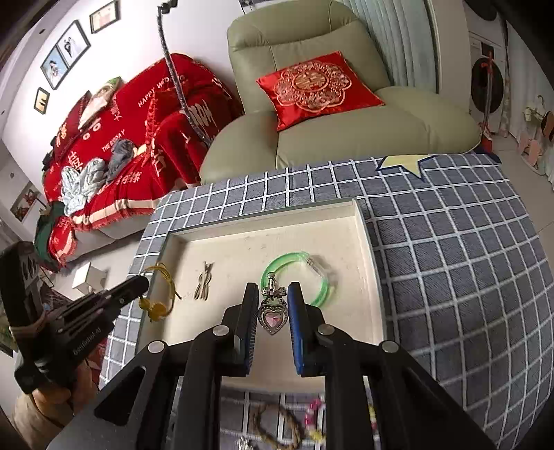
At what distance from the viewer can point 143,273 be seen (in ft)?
1.086

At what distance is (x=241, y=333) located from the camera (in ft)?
0.242

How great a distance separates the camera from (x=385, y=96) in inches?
24.45

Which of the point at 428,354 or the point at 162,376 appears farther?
the point at 428,354

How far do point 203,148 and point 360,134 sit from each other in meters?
0.579

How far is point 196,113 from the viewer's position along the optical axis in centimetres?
85.6

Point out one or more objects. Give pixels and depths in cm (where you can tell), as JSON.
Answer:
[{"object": "red cushion", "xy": [318, 86], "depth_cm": 63.8}, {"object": "yellow cord bracelet", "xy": [161, 293]}, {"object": "green bangle", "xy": [322, 293]}, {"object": "silver clip", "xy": [204, 283], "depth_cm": 27.9}, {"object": "cream tray", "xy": [262, 214], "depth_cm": 28.1}, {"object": "heart pendant brooch", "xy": [273, 311], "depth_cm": 12.0}]

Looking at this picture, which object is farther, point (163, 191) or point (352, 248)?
point (163, 191)

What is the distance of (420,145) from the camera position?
1.486 ft

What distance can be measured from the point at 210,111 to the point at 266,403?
1227mm

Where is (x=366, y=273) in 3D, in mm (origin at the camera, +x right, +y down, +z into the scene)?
(106, 42, 220)

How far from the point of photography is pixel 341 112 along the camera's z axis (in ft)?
2.021

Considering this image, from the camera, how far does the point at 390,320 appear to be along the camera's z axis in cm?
18.4

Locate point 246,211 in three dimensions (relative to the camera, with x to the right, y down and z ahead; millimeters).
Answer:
(-40, -41, 343)

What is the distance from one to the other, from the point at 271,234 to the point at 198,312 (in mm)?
145

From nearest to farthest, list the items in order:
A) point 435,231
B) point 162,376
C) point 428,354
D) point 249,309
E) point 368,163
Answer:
1. point 162,376
2. point 249,309
3. point 428,354
4. point 435,231
5. point 368,163

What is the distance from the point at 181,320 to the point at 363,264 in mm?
244

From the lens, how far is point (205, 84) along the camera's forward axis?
103.9cm
